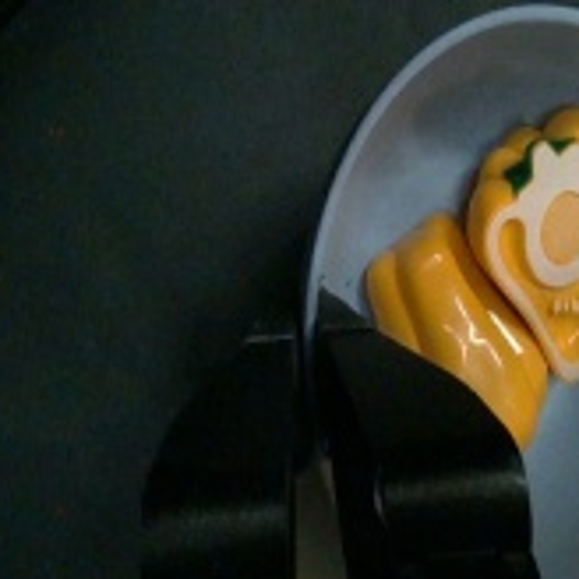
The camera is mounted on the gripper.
**Question:** Is pixel (x=75, y=375) more than 15 in from where the picture was taken? Reply YES or NO.
**Answer:** NO

**Question:** Kindly provide the distance between pixel (x=220, y=100) and pixel (x=135, y=390). [inches] Answer in a sentence.
**Answer:** A straight line from pixel (x=220, y=100) to pixel (x=135, y=390) would be 3.4 in long.

**Question:** From this vantage point, how far off is pixel (x=224, y=573)? [inches] Answer in a sentence.
**Answer:** In camera coordinates, pixel (x=224, y=573) has a depth of 2.8 in.

**Question:** depth from camera for pixel (x=220, y=100)
[inches] Answer in a sentence.
**Answer:** The distance from the camera to pixel (x=220, y=100) is 8.1 in.

**Question:** Estimate the real-world distance between pixel (x=259, y=40) and pixel (x=75, y=375). [inches] Answer in a sentence.
**Answer:** Measured point to point, pixel (x=259, y=40) and pixel (x=75, y=375) are 4.6 in apart.

**Question:** How much distance separates the camera from pixel (x=259, y=40)? [inches] Answer in a sentence.
**Answer:** Measured from the camera, pixel (x=259, y=40) is 8.1 in away.

